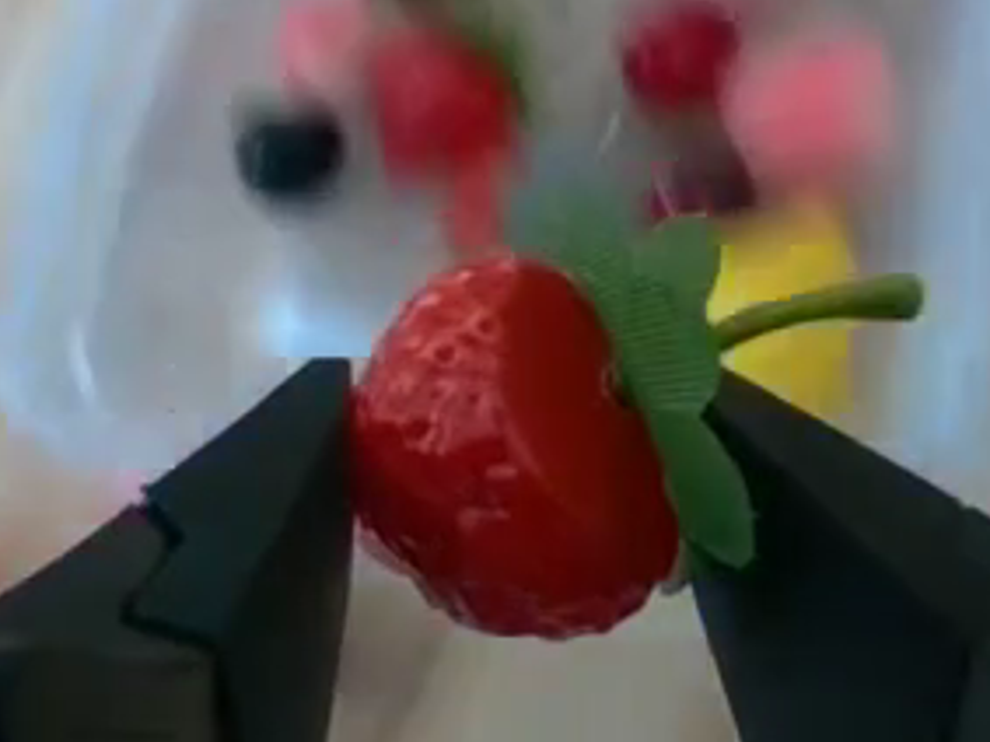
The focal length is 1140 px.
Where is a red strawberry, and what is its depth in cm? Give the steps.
Position in the image: (512, 502)
Edges: (438, 277), (557, 636)
Size in pixels = √((557 - 438)² + (636 - 277)²) = 378 px
Physical size ≈ 3.0 cm
Depth = focal length · physical size / size in pixels = 1140 · 3.0 / 378 = 9.0 cm
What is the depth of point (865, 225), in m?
0.24
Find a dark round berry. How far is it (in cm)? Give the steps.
Position in the image: (295, 138)
Edges: (236, 155), (341, 155)
Size in pixels = 341 - 236 = 105 px
Physical size ≈ 2.4 cm
Depth = focal length · physical size / size in pixels = 1140 · 2.4 / 105 = 26.1 cm
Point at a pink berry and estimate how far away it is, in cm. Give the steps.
Position in the image: (806, 103)
Edges: (722, 110), (893, 110)
Size in pixels = 893 - 722 = 171 px
Physical size ≈ 3.2 cm
Depth = focal length · physical size / size in pixels = 1140 · 3.2 / 171 = 21.3 cm
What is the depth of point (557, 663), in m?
0.24
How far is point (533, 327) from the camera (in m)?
0.09
